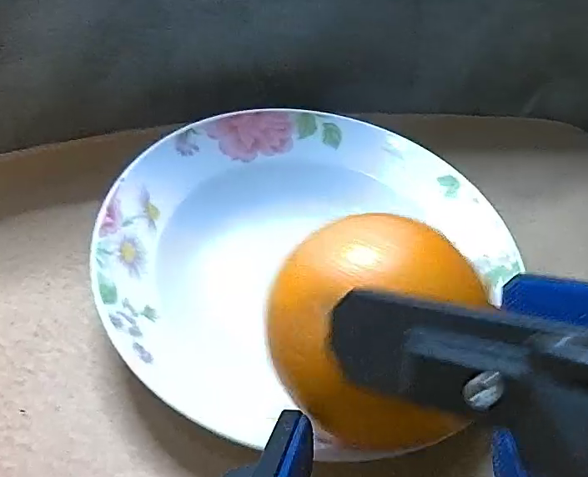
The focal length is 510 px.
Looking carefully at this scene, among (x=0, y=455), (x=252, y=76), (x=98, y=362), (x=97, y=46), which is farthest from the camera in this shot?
(x=252, y=76)

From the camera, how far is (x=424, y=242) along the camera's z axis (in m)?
0.108

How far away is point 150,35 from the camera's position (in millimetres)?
228

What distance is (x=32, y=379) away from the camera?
17.4 cm

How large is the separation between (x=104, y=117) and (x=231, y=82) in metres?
0.069

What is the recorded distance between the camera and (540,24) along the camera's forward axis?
0.985 feet

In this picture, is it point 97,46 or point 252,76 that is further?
point 252,76

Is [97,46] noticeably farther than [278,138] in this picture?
No

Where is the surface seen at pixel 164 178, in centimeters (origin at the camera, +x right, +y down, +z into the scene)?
(-6.0, -2.8, 22.9)

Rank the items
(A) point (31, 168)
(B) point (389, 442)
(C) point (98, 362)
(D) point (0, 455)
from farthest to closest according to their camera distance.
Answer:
(A) point (31, 168)
(C) point (98, 362)
(D) point (0, 455)
(B) point (389, 442)

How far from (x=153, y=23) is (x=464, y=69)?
20.0 centimetres

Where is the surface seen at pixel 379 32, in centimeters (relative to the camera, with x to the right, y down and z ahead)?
(4.4, -11.9, 27.6)

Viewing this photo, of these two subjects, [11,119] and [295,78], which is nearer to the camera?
[11,119]

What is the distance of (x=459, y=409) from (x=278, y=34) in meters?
0.231

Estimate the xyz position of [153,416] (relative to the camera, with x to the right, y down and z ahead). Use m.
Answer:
(-0.052, 0.061, 0.172)

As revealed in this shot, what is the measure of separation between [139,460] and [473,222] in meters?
0.178

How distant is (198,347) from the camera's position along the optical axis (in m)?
0.181

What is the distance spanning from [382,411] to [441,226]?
15.1cm

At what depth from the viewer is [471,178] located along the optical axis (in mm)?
300

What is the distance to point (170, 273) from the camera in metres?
0.206

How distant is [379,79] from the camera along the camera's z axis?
0.300m

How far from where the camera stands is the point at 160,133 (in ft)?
0.866

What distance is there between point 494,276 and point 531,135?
0.631ft
